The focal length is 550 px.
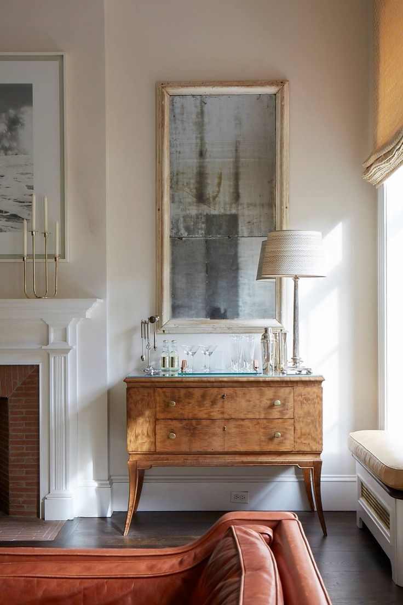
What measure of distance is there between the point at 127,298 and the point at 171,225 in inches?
22.7

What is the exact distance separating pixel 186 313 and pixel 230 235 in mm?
599

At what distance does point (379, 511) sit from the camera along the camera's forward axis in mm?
2980

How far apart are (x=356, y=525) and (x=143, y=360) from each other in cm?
169

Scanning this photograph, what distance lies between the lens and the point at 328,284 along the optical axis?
373 cm

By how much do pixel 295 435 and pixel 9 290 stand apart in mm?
2052

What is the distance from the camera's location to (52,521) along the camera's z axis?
3471 mm

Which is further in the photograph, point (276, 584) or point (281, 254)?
point (281, 254)

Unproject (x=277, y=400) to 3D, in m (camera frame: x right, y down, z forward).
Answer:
(0.45, 0.58, 3.23)

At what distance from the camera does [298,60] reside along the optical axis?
3703 mm

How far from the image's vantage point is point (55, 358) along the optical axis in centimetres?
356

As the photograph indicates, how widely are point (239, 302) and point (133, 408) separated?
1.01 meters

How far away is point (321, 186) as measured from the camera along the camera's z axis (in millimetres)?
3723

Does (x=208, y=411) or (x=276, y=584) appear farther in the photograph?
(x=208, y=411)

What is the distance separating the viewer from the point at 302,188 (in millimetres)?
3723

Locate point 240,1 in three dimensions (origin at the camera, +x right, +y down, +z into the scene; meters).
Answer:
(0.26, -2.01, 3.69)

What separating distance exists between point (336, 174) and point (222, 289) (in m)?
1.09

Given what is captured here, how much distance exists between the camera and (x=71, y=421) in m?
3.56

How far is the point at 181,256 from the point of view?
371 centimetres

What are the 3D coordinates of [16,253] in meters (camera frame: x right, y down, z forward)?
(-1.23, -0.32, 3.65)

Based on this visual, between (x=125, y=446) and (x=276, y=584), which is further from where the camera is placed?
(x=125, y=446)
